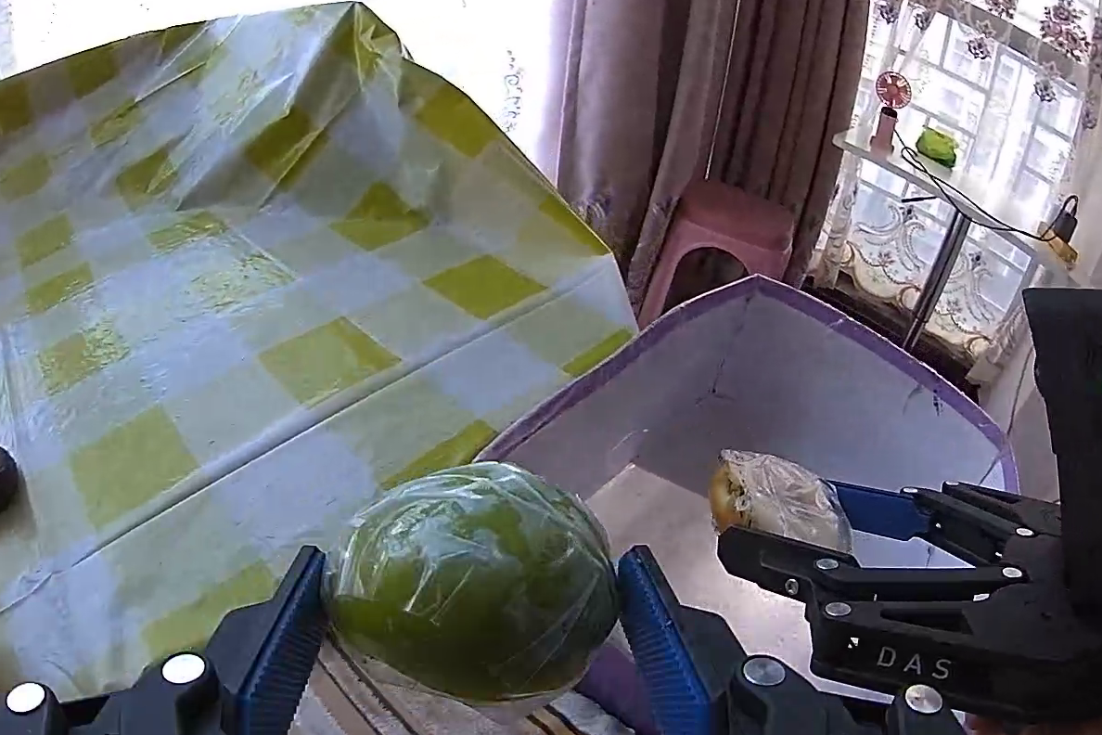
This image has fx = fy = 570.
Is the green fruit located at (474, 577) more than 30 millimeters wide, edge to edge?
yes
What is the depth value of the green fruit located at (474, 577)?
9.1 centimeters or so.
